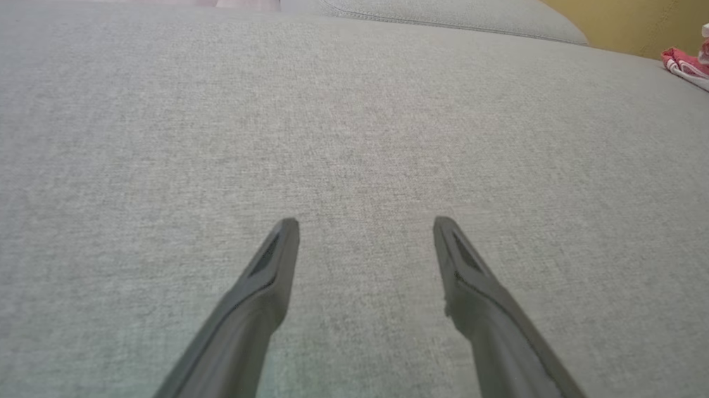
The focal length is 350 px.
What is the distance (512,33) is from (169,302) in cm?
67.0

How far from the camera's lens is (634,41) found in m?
0.628

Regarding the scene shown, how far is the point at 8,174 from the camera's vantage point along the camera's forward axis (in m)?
0.134

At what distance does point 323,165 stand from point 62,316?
108 millimetres

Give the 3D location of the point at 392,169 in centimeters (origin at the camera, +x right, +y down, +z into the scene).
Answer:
(1.8, -1.4, 16.7)

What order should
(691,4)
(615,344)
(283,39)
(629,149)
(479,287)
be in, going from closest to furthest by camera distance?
1. (479,287)
2. (615,344)
3. (629,149)
4. (283,39)
5. (691,4)

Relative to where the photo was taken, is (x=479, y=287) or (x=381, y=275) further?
(x=381, y=275)

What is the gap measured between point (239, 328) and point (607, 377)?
129 millimetres

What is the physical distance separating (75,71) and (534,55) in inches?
14.26

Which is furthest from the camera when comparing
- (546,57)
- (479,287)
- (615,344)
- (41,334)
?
(546,57)

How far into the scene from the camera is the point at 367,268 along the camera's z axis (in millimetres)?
129

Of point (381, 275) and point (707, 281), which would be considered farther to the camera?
point (707, 281)

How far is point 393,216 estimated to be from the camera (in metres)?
0.147

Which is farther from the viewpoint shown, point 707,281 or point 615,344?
point 707,281

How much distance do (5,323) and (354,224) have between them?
115mm

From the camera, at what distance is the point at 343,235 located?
0.451 ft

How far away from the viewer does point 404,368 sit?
10.9 centimetres

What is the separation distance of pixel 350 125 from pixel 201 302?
0.377ft

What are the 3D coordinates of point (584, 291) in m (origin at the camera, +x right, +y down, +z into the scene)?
(0.095, 0.038, 0.138)

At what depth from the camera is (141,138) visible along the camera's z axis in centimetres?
15.8

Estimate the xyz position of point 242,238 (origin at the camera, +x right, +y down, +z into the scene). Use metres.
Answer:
(-0.042, 0.015, 0.130)

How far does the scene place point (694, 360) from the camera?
12.7cm

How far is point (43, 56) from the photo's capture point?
20.2 centimetres
